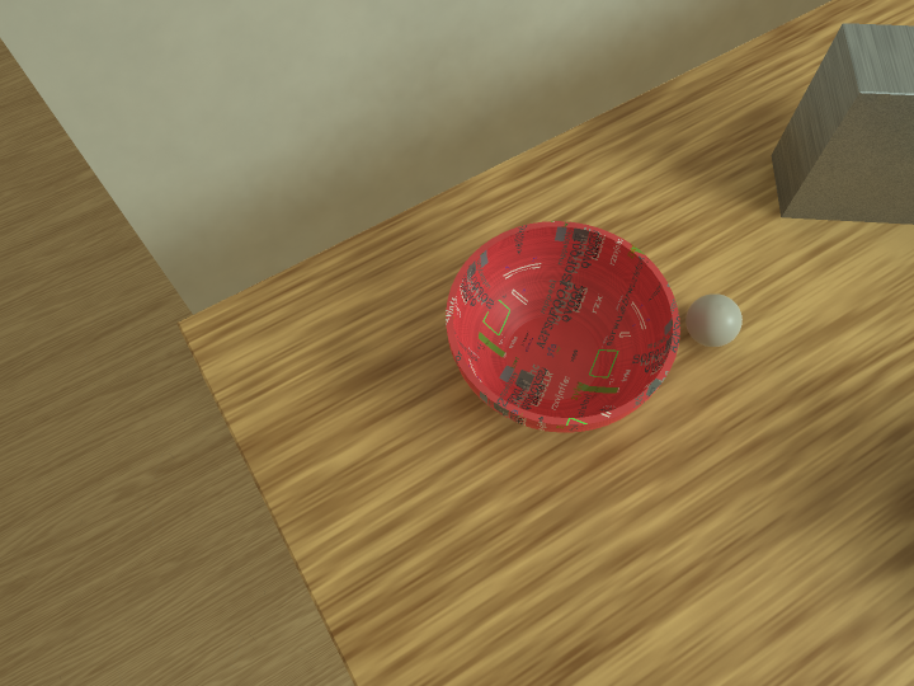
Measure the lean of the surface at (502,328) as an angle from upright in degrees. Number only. 52
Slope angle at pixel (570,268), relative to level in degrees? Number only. 56
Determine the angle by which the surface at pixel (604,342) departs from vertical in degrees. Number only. 53
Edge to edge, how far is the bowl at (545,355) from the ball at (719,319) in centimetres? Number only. 3
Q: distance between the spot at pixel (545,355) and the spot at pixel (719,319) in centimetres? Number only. 13
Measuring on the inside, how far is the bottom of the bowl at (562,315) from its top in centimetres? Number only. 6
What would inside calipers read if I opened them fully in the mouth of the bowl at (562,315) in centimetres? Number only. 15
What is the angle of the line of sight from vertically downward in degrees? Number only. 27
